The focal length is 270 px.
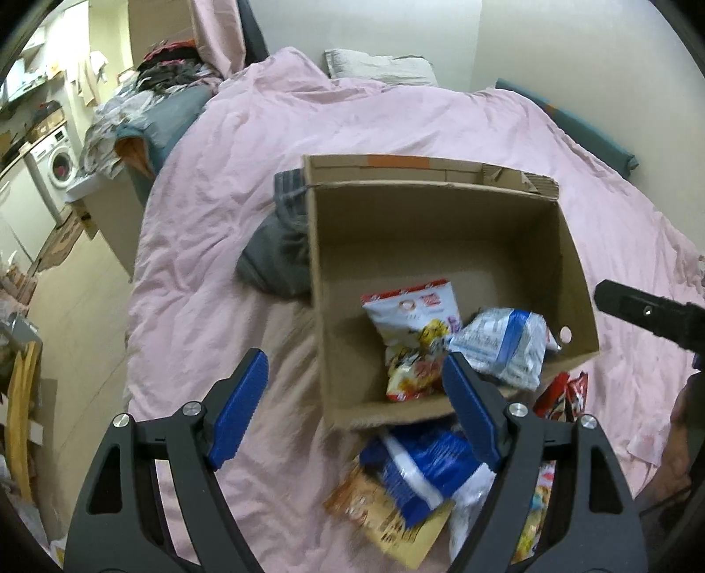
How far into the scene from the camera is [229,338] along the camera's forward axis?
0.887 feet

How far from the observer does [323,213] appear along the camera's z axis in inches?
9.37

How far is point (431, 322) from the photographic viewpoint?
9.25 inches

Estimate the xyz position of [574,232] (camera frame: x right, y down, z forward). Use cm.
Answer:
(44.9, -10.3, 41.2)

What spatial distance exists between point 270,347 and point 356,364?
93 mm

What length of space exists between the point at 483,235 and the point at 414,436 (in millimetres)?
248

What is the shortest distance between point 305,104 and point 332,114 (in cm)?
9.9

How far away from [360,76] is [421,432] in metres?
1.451

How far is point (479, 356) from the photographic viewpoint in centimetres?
19.6

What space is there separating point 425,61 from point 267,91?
3.634ft

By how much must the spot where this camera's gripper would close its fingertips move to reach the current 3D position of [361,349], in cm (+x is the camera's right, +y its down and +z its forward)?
(0.7, 3.1, 13.3)

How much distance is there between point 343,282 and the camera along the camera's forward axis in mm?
287

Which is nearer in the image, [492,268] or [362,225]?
[362,225]

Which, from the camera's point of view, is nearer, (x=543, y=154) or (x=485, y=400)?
(x=485, y=400)

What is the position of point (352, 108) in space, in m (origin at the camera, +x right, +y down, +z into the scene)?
(-0.006, -0.568, 0.754)

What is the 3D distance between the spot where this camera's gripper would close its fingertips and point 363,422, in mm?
61

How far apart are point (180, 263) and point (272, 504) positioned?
314 millimetres

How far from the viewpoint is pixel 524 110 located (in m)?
0.783

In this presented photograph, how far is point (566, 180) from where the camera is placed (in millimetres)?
560

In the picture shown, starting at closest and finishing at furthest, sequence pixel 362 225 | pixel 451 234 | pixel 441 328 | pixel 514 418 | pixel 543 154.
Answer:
1. pixel 514 418
2. pixel 441 328
3. pixel 362 225
4. pixel 451 234
5. pixel 543 154

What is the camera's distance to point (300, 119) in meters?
0.649

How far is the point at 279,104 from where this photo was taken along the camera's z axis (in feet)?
2.142

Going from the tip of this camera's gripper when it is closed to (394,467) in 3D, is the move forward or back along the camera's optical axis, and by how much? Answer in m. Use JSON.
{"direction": "forward", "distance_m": 0.023}

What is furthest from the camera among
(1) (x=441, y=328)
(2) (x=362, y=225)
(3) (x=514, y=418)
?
(2) (x=362, y=225)

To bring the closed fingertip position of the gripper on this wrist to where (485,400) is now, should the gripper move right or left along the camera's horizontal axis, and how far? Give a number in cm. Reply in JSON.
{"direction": "right", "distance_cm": 4.4}

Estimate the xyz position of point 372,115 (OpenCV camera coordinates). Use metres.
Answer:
(0.055, -0.514, 0.722)

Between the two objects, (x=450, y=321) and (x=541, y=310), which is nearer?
(x=450, y=321)
